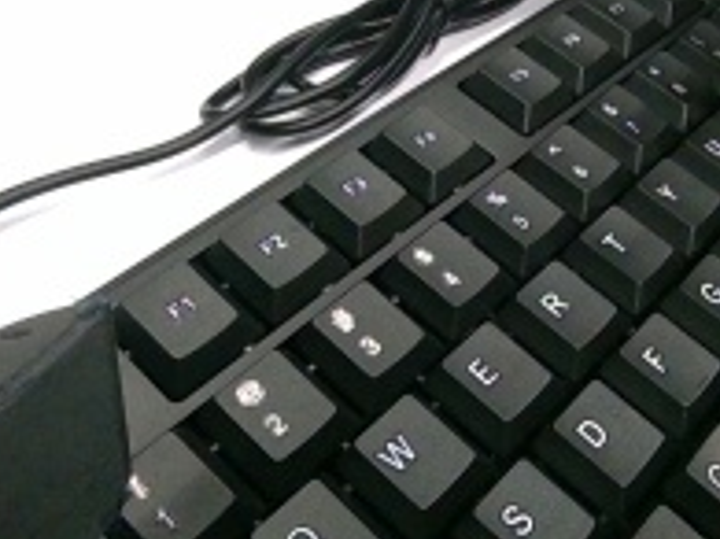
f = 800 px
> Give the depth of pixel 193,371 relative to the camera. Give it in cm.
roughly 12.4 cm
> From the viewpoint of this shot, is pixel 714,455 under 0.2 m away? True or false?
true
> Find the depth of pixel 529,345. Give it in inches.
roughly 5.2 in
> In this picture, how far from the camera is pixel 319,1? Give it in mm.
roughly 212 mm
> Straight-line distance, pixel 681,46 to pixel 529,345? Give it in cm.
roughly 9.1 cm
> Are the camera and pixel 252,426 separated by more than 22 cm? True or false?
false
